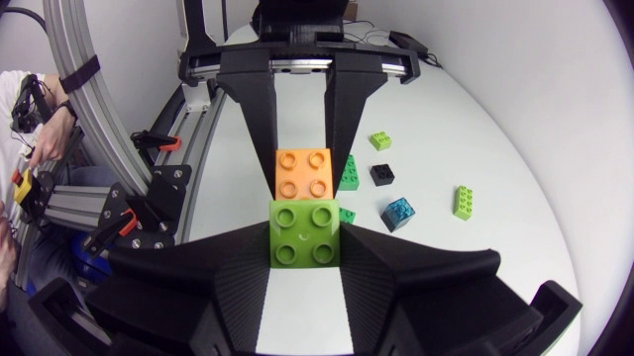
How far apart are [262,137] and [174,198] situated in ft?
0.702

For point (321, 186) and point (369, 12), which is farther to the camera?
point (369, 12)

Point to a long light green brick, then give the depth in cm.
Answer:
[464,202], 32.9 cm

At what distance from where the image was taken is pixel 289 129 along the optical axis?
0.455 metres

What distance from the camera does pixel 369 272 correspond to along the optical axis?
0.171 feet

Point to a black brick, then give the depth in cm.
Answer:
(382, 175), 36.2 cm

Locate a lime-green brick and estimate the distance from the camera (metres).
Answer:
(305,232), 0.093 metres

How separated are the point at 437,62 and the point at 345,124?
105.6cm

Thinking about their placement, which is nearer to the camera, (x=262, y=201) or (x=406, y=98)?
(x=262, y=201)

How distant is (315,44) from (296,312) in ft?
0.897

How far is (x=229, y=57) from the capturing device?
0.113 m

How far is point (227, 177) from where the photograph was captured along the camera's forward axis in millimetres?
361

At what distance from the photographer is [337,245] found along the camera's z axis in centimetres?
9.2

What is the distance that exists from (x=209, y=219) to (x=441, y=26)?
3.905ft

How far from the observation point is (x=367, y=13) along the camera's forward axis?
5.335 feet

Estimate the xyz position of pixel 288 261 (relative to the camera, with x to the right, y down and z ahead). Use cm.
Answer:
(-0.8, 4.1, 9.0)

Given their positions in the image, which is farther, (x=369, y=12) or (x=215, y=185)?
(x=369, y=12)

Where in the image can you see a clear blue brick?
(400,213)

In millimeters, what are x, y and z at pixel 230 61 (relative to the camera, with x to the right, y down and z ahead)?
(-44, -59, 113)

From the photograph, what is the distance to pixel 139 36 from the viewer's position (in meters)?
1.041

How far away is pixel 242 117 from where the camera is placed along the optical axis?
0.473 meters
